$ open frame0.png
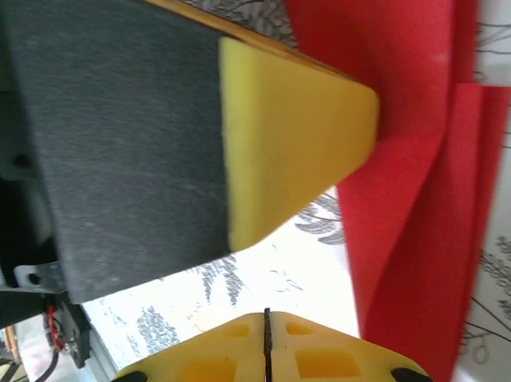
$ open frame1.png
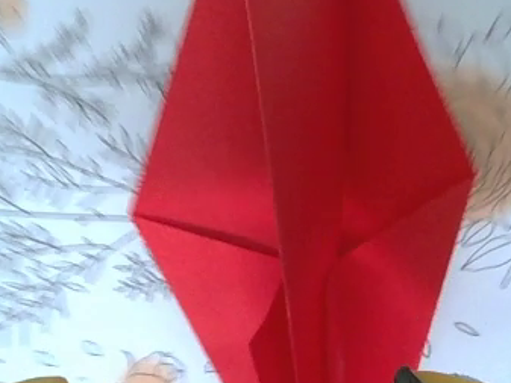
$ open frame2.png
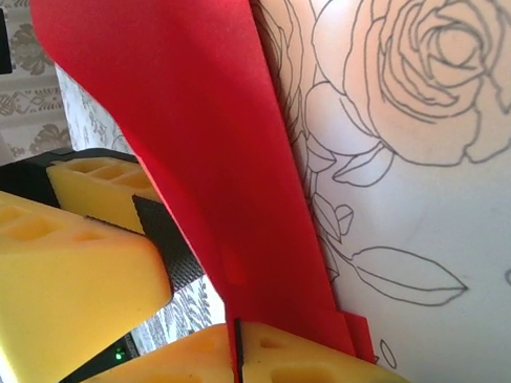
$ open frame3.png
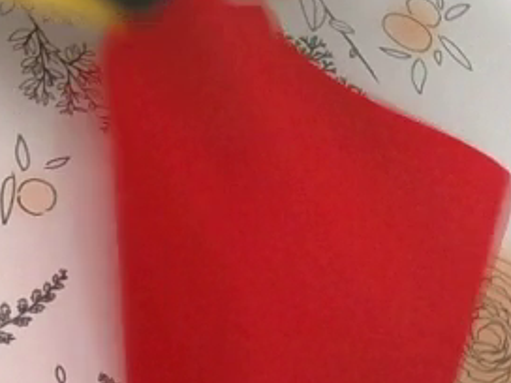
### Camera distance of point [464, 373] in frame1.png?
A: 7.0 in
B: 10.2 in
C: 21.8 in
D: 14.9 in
A

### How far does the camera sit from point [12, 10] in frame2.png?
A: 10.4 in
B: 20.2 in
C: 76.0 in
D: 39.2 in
B

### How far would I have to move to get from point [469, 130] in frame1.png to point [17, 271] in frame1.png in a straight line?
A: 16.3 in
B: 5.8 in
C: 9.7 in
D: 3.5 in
B

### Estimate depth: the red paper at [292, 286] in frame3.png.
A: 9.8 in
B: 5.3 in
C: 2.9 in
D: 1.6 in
B

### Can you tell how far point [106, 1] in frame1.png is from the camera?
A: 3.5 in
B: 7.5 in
B

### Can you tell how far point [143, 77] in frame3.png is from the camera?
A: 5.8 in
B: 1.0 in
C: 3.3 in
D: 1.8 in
A

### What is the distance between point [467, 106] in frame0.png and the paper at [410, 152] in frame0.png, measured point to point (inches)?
0.6 in.

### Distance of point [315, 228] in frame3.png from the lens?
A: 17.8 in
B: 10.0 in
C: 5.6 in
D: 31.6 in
C

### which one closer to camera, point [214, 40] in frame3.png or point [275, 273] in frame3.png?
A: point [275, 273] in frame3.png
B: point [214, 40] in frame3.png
A

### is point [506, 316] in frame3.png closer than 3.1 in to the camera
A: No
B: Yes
A

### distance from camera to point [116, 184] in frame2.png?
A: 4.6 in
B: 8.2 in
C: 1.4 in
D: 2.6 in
A

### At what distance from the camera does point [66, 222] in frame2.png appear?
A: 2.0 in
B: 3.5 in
B

